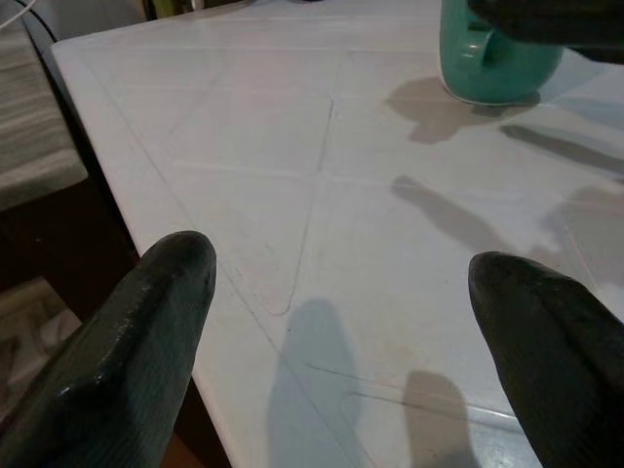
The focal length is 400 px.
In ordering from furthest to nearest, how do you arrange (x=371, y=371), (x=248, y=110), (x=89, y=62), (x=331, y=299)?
(x=89, y=62) > (x=248, y=110) > (x=331, y=299) > (x=371, y=371)

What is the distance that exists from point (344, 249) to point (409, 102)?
0.15 meters

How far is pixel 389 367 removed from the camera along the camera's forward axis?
133 millimetres

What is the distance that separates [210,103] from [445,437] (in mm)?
277

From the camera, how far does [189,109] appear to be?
0.995ft

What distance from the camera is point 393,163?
8.87 inches

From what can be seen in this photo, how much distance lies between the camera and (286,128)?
0.876ft

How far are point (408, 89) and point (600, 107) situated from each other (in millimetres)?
125

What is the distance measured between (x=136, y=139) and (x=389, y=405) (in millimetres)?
241

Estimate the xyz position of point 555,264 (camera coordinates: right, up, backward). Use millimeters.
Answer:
(98, -14, -160)

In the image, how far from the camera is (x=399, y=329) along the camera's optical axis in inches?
5.66

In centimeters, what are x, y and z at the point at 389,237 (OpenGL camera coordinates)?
(3.4, -0.3, -18.1)

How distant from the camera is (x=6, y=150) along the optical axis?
0.28 metres

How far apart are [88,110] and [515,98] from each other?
32.2cm

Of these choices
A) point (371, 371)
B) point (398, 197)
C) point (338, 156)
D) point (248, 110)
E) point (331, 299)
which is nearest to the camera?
point (371, 371)

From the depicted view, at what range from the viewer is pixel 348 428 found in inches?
4.69

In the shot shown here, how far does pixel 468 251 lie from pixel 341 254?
5.4cm

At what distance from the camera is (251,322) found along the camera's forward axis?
15.1 centimetres

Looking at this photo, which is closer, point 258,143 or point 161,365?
point 161,365

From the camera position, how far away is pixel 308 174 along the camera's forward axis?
22.4cm

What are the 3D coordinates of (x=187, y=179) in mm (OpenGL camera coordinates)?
(-74, 30, -231)

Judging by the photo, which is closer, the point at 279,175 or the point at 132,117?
the point at 279,175

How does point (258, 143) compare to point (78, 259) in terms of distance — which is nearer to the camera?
point (258, 143)
